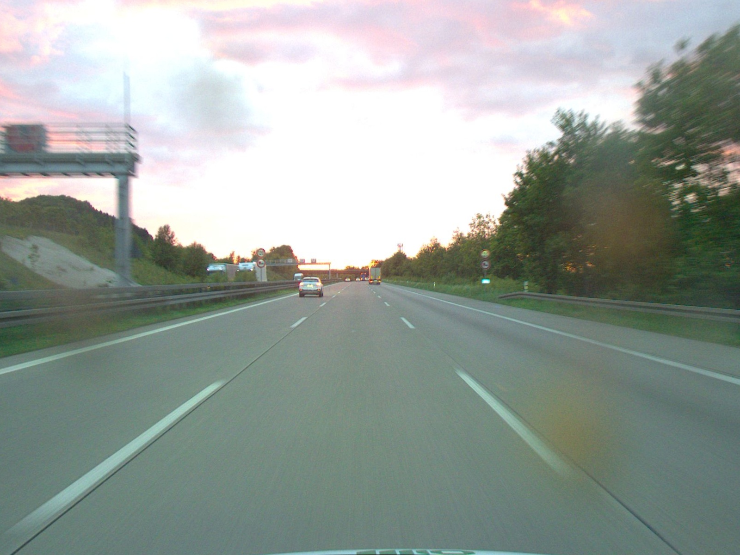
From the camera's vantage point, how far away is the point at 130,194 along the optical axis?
28003 mm

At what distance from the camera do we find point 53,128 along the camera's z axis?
27553 mm

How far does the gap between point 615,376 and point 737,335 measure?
786 centimetres

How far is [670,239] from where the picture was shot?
3347cm

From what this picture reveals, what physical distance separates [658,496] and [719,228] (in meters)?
24.5

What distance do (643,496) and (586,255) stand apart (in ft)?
145

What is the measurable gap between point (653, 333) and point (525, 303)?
19.3 meters

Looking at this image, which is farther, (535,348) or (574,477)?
(535,348)

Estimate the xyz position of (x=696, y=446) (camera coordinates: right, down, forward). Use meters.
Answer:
(3.04, 1.49, 6.93)

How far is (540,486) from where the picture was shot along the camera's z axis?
555 cm

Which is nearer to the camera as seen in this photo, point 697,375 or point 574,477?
point 574,477

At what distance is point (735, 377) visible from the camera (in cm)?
1180

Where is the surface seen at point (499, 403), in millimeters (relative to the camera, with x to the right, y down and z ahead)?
(1600, 1493, 9244)

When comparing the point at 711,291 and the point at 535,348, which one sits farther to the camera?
the point at 711,291

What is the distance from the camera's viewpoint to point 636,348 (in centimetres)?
1666

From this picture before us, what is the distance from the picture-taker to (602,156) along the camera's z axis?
3892 centimetres

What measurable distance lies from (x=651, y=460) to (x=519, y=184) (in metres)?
49.5

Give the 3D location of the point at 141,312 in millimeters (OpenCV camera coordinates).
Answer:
(-8168, 1203, 26748)

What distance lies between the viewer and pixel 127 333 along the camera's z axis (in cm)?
2056

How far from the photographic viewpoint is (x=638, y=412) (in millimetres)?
8698

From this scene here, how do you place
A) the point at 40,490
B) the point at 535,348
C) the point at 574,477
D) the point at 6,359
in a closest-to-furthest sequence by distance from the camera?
the point at 40,490, the point at 574,477, the point at 6,359, the point at 535,348

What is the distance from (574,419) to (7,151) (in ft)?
87.1

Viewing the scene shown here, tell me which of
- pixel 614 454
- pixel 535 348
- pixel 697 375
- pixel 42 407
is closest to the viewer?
pixel 614 454
